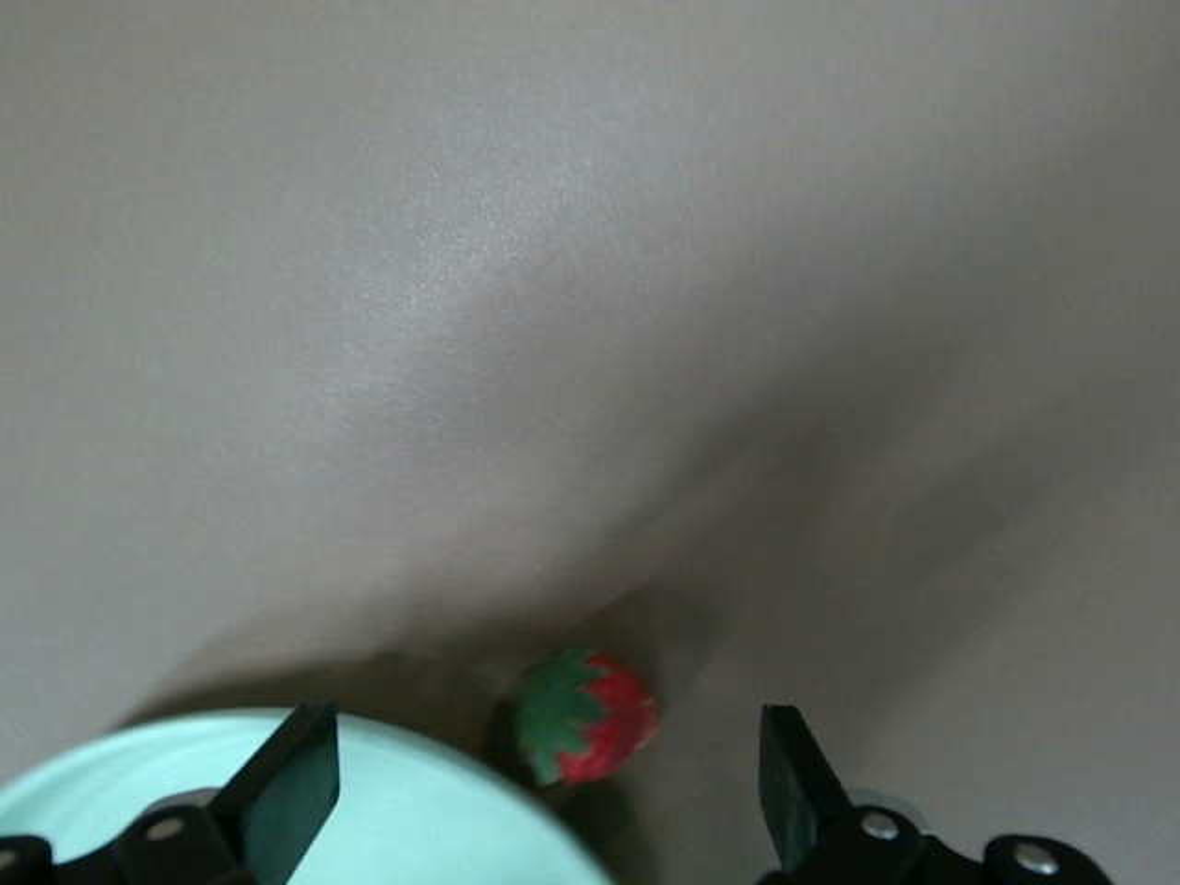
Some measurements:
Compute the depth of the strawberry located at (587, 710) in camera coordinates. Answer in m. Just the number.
0.163

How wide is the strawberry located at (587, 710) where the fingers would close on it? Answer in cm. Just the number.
3.2

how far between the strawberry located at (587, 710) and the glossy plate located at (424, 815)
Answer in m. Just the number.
0.064

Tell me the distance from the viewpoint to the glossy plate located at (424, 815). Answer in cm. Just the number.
19.0

